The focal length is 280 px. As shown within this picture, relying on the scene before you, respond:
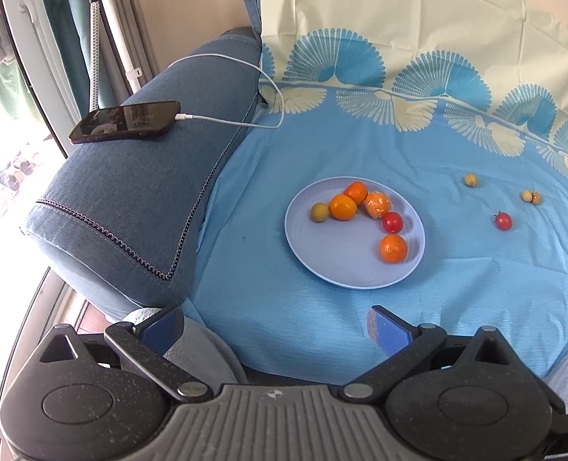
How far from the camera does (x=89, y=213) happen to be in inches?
9.43

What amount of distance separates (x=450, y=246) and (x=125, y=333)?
420 mm

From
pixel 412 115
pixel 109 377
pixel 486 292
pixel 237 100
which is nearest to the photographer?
pixel 109 377

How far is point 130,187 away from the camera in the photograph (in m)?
0.277

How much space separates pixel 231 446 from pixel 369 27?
76.4 cm

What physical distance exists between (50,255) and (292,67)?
0.650m

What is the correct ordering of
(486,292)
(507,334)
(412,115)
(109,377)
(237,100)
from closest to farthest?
(109,377)
(507,334)
(486,292)
(237,100)
(412,115)

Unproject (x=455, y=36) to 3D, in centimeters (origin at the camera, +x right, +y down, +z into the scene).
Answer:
(43.4, -49.2, 48.4)

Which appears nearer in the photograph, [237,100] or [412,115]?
[237,100]

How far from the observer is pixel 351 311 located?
0.318 meters

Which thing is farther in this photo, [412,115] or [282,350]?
[412,115]

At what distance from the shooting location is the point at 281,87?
0.658 meters

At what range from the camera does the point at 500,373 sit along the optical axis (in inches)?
2.00

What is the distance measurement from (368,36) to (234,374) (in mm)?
742

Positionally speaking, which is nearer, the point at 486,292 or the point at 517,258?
the point at 486,292

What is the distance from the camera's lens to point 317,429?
45 mm

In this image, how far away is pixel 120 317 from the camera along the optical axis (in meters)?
0.338

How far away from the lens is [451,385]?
0.051 meters

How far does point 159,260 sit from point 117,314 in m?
0.123

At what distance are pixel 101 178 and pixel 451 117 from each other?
74.1 centimetres

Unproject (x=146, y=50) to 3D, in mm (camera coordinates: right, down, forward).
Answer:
(-501, -673, 795)

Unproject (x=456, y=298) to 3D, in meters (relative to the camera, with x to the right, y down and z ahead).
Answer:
(0.226, 0.087, 0.310)

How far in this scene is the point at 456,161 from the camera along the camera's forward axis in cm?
49.3
